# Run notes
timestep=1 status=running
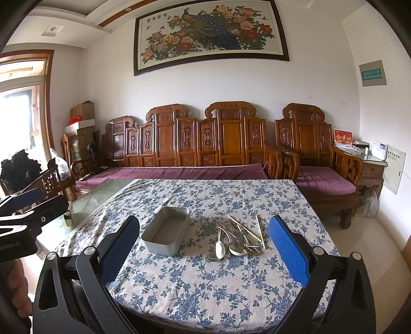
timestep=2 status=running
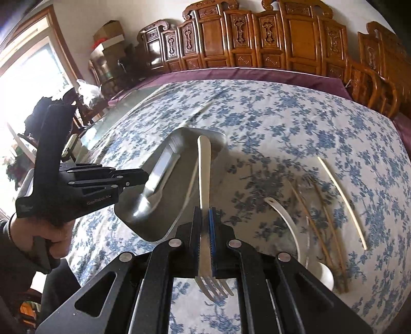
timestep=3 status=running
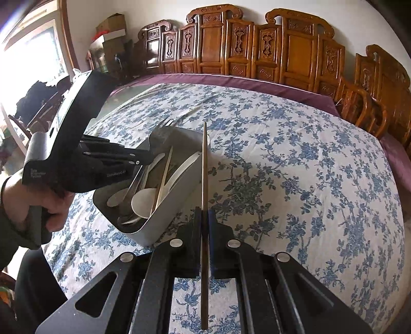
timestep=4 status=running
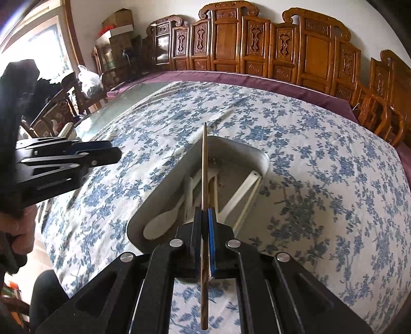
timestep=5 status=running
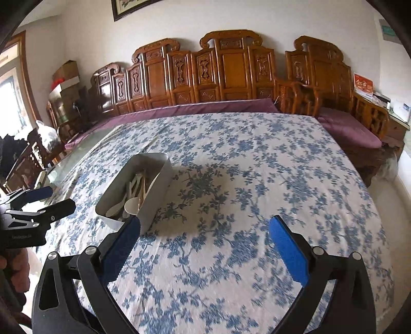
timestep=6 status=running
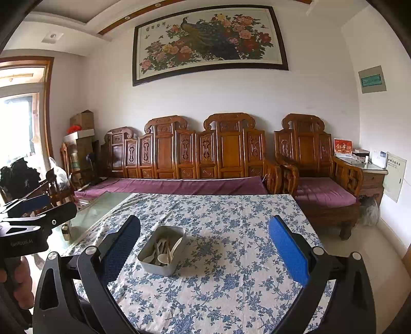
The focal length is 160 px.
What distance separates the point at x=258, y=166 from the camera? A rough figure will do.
151 cm
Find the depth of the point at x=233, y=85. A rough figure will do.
145 cm
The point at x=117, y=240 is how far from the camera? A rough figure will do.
8 cm
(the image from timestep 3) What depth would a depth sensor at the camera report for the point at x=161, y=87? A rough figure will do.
65 cm
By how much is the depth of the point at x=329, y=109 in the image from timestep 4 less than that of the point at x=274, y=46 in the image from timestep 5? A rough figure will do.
32 cm
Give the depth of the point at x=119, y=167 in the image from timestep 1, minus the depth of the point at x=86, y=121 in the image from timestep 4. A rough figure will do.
124 cm
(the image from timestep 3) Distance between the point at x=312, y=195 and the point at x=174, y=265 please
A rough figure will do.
26 cm
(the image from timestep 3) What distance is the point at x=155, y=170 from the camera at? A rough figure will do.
30 cm
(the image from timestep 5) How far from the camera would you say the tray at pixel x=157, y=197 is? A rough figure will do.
32 cm
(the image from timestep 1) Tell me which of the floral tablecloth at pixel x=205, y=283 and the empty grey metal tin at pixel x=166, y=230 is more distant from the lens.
The empty grey metal tin
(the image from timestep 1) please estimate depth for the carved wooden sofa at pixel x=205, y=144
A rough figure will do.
162 cm
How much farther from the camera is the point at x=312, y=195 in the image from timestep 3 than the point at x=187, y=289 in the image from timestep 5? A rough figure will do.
4 cm
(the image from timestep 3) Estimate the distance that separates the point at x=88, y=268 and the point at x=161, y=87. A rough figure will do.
74 cm
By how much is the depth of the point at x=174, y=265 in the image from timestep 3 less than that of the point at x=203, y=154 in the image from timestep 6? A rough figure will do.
155 cm
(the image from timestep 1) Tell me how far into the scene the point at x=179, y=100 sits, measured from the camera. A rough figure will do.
161 cm
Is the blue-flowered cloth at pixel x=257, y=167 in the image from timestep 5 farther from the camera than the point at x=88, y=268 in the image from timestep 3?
Yes
